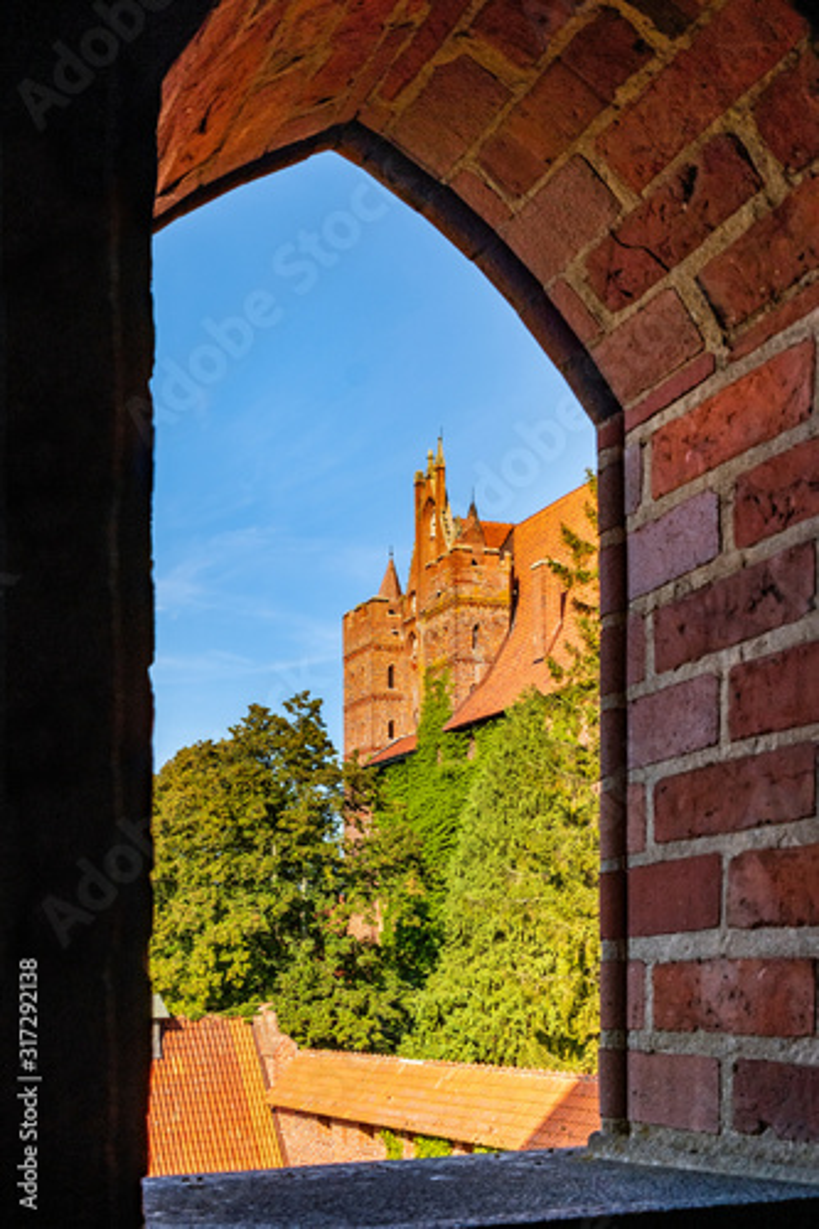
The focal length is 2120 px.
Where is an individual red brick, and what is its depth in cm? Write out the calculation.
Pixel: (672, 222)
Edges: (596, 293), (746, 153)
Size in the image = sqrt((746 - 596)^2 + (293 - 153)^2) = 205 px
Real size ≈ 27.0 cm
Depth = focal length * real size / size in the image = 2120 * 27.0 / 205 = 279.2 cm
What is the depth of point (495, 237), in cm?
282.9
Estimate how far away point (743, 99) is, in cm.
275.8
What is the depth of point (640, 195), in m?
2.786
